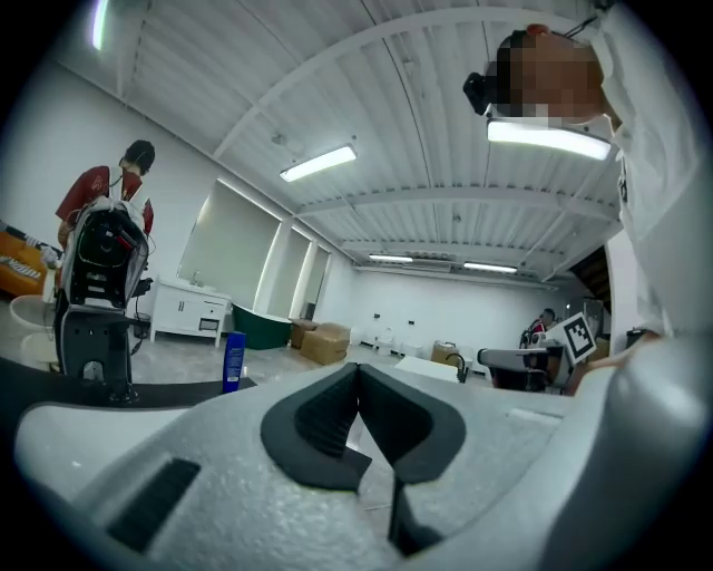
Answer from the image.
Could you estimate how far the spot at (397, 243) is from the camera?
4.016 metres
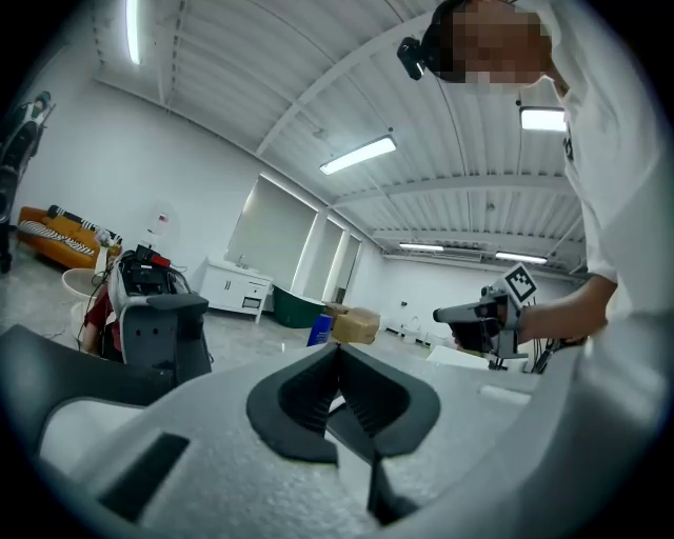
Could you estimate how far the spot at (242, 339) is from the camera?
1.737 metres
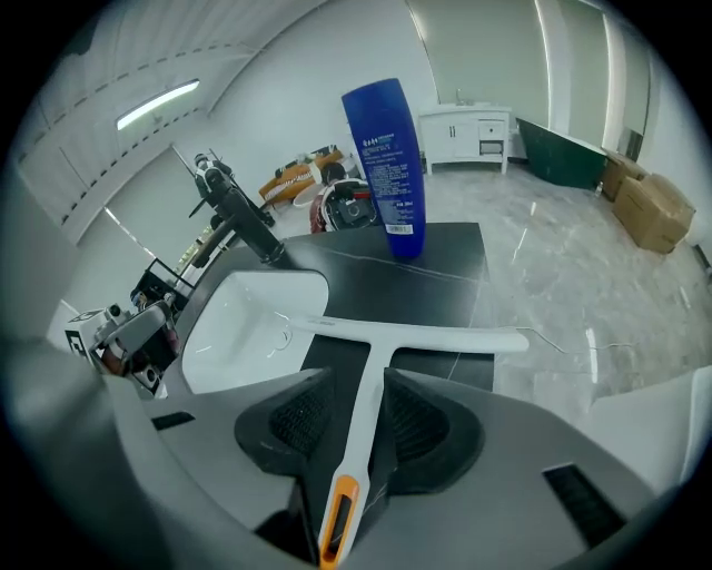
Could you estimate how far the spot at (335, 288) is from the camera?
0.240 metres
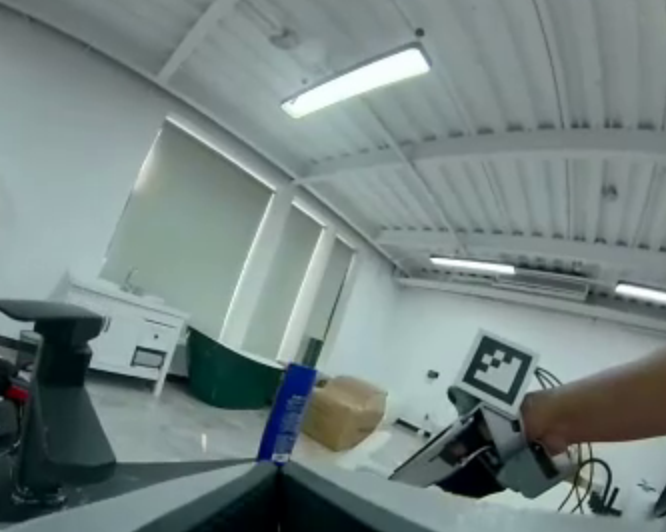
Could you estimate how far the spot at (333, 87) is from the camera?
1.955 metres
